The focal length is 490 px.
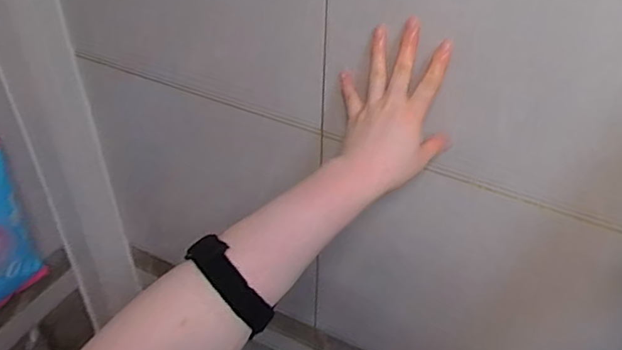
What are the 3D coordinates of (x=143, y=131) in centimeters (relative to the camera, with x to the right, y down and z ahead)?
(-29.4, -8.4, 92.2)

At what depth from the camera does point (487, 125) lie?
1.620 ft

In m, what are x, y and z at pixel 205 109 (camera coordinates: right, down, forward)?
(-0.198, -0.131, 0.974)

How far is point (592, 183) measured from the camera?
48.4 centimetres

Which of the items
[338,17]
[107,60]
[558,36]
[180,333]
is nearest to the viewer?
[180,333]

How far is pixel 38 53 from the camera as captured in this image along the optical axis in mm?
745

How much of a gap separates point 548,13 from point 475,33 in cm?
6.8

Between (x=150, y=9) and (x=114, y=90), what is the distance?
14.7 cm

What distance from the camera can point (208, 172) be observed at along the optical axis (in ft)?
3.453

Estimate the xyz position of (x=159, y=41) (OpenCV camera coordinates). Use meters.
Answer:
(-0.246, -0.224, 0.831)

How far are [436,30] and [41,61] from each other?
0.591 meters

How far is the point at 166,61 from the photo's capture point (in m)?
0.866

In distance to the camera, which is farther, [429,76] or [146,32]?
[146,32]

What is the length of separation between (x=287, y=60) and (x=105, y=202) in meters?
0.426

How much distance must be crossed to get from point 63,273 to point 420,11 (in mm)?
901

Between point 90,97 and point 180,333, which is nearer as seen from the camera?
point 180,333

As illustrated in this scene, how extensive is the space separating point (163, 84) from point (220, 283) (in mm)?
597

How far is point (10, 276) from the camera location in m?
0.891

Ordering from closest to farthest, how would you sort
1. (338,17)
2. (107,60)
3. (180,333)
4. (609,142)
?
(180,333), (609,142), (338,17), (107,60)

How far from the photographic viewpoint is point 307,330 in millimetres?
868

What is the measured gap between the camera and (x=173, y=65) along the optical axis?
0.875m

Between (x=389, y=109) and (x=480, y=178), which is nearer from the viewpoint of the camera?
(x=389, y=109)

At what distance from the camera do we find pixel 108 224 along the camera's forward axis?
0.997m
